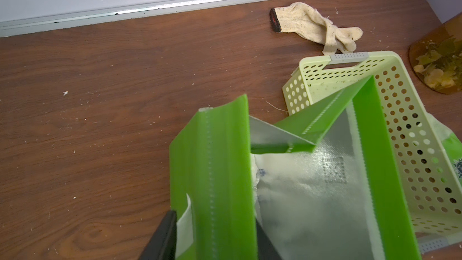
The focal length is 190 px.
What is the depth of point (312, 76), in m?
0.38
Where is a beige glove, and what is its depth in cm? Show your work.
Location: (297, 18)
Endpoints: (271, 9), (355, 47)
Size in pixels = √((355 − 271)² + (47 − 9)²) = 92 px
Actual size ≈ 21.1 cm
Depth = focal length × actual size / size in pixels = 190 × 21.1 / 92 = 43.6 cm
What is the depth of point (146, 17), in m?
0.42
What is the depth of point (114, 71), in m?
0.38
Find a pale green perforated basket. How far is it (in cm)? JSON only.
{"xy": [318, 76], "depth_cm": 38.5}
